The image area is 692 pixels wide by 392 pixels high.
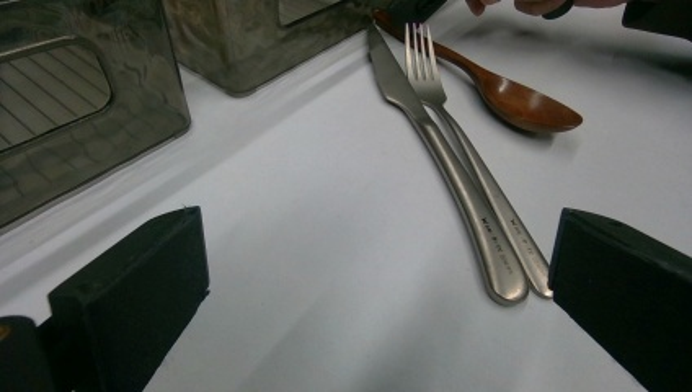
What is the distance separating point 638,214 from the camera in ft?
0.606

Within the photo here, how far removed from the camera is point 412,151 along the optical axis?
0.199 meters

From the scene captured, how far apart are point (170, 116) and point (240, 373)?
12.8cm

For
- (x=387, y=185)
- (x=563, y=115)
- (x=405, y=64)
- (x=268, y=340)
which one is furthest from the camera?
(x=405, y=64)

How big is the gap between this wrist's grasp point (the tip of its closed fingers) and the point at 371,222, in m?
0.051

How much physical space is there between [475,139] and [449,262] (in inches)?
3.57

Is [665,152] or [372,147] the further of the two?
[665,152]

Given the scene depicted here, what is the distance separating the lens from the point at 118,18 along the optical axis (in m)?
0.135

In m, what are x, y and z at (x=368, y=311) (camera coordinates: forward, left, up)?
(0.137, -0.008, -0.044)

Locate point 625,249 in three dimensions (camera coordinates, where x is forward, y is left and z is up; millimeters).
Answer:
(68, -54, -10)

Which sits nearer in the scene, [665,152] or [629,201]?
[629,201]

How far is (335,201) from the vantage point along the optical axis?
6.72 inches

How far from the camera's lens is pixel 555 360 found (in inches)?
5.17

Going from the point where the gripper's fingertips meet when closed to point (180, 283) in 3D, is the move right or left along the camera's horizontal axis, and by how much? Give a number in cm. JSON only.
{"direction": "left", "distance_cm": 4.4}

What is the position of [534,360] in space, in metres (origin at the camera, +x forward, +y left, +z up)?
(0.130, -0.070, -0.061)

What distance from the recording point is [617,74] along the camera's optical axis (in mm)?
283

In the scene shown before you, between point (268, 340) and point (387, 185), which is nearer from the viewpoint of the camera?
point (268, 340)

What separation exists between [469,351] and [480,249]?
1.77 inches

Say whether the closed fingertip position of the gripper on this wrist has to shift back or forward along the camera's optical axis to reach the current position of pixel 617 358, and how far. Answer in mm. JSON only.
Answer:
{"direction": "back", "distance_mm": 43}

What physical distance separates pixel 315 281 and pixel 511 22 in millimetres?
318

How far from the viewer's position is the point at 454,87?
0.808 feet

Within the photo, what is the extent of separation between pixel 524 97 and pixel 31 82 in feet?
0.926

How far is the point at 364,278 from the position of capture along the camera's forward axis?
0.146 m

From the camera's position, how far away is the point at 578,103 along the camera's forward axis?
25.0cm

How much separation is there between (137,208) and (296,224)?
0.071 m

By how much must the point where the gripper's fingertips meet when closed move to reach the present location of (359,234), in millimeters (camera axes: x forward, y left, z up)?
(46, 3, -10)

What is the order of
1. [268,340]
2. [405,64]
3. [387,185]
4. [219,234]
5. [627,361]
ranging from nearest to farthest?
[627,361] < [268,340] < [219,234] < [387,185] < [405,64]
